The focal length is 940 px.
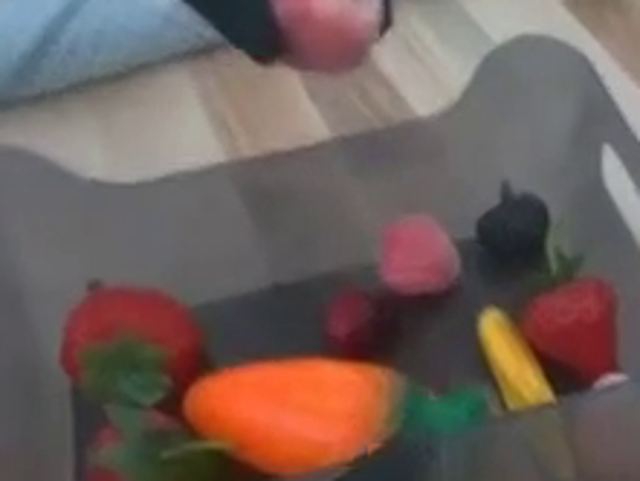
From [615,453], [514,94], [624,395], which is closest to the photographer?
[624,395]

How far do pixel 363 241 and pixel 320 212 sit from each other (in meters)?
0.02

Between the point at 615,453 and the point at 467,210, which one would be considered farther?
the point at 467,210

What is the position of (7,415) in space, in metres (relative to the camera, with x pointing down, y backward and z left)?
(0.050, -0.289, 0.084)

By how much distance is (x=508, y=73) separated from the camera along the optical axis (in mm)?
297

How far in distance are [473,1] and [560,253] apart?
191mm

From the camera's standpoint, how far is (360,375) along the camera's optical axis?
0.27 meters

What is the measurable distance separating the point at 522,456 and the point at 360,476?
5.65 inches

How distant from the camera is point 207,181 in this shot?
0.32 m

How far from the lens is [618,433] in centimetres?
22.5

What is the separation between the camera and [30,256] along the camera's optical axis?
1.019 feet

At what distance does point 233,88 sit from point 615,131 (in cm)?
20.9

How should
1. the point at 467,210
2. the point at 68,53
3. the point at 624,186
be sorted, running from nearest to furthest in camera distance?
1. the point at 624,186
2. the point at 467,210
3. the point at 68,53

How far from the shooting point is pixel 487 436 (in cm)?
20.9

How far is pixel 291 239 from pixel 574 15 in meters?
0.20

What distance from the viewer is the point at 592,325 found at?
0.918 feet

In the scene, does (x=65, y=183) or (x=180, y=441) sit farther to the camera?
(x=65, y=183)

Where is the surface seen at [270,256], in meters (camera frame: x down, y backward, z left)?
(0.006, -0.344, 0.015)

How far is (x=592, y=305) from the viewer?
28.0cm

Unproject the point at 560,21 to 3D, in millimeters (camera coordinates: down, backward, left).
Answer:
(-104, -438, -113)

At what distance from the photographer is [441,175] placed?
330mm

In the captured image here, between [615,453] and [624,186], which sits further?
[624,186]

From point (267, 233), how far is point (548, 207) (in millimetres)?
97
